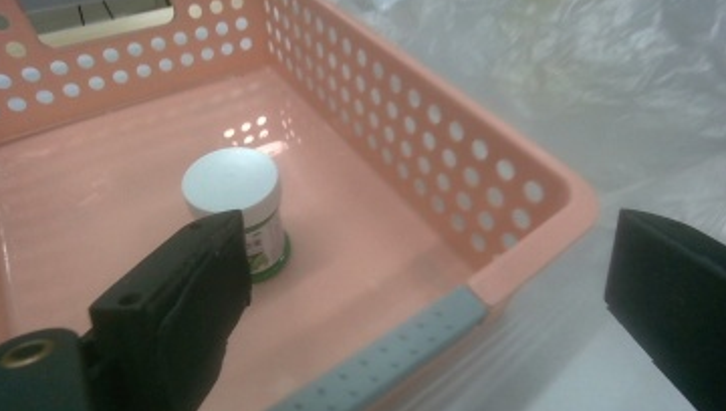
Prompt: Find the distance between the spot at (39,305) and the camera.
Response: 21.2cm.

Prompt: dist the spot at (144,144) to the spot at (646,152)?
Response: 33.8cm.

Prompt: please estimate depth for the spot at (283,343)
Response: 20.0cm.

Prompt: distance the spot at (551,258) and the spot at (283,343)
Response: 12.4cm.

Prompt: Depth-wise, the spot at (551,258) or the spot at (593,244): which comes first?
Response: The spot at (551,258).

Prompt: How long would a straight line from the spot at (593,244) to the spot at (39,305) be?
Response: 28.4cm.

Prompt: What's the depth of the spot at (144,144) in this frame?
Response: 28.9cm.

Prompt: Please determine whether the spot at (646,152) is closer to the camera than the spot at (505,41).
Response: Yes.

